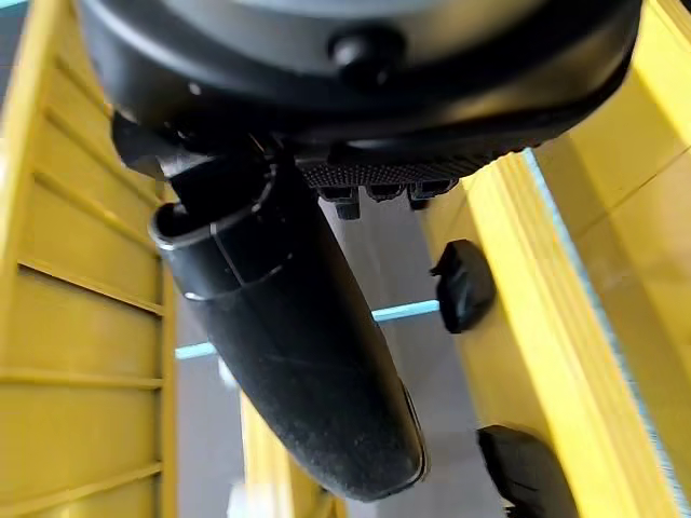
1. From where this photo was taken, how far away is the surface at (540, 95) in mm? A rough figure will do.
50 millimetres
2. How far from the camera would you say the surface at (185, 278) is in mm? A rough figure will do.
57 millimetres
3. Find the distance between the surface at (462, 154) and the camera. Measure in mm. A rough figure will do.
67 millimetres
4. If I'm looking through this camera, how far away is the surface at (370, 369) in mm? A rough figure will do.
70 millimetres
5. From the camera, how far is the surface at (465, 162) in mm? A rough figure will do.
73 millimetres
